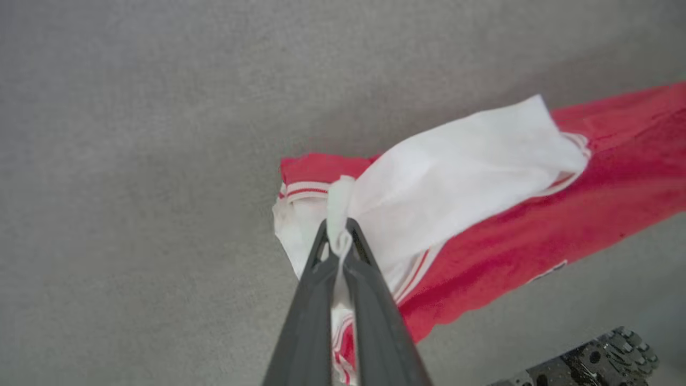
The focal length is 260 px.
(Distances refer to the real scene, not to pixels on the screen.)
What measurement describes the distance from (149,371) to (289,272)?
14.2 centimetres

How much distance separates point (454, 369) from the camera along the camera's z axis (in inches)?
8.93

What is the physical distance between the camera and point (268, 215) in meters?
0.208

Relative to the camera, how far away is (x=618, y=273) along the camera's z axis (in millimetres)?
228

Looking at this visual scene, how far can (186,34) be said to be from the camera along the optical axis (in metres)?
0.216

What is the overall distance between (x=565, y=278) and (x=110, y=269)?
0.387m

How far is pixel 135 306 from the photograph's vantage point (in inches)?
7.97

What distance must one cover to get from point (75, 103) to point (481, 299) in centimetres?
37.4

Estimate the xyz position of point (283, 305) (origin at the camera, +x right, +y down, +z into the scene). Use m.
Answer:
(-0.048, 0.096, 0.207)

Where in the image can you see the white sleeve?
(460,160)

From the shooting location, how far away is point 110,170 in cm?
20.8

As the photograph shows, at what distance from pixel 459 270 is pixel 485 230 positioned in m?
0.037

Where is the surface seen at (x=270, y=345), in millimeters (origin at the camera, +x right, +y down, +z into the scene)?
(-59, 130, 208)

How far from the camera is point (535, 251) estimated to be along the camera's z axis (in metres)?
0.204

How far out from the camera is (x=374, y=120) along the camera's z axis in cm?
21.2
